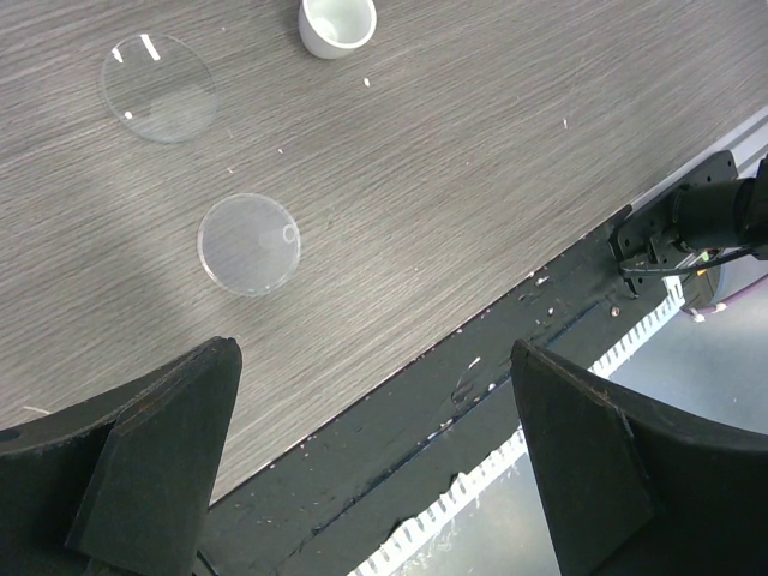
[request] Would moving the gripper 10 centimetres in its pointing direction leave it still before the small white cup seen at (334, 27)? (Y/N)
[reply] Y.
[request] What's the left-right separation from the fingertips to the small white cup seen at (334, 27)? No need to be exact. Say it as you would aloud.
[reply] Left three centimetres.
